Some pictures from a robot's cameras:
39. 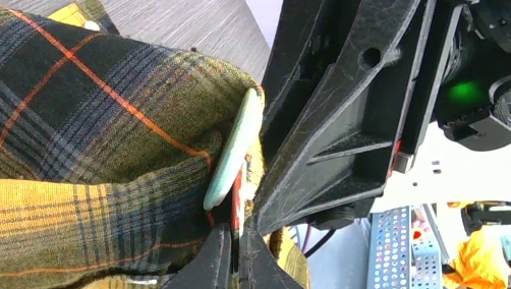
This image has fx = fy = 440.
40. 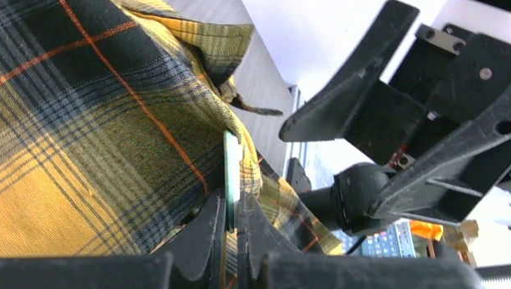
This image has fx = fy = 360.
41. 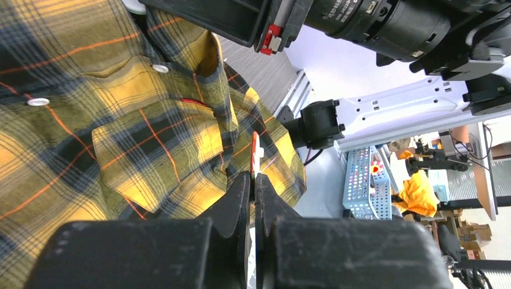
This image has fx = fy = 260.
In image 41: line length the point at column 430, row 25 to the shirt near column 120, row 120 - 29.1cm
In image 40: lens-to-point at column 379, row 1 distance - 61.2cm
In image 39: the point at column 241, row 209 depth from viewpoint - 14.1cm
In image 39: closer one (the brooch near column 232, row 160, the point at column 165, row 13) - The brooch near column 232, row 160
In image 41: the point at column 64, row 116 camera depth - 24.0cm
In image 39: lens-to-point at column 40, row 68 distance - 14.9cm
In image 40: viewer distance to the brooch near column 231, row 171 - 13.1cm
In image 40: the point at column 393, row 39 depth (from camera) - 23.5cm
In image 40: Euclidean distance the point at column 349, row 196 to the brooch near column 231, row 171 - 35.4cm
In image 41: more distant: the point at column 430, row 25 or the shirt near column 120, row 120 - The shirt near column 120, row 120
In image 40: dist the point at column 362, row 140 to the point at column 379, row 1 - 44.0cm
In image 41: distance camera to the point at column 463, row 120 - 60.3cm
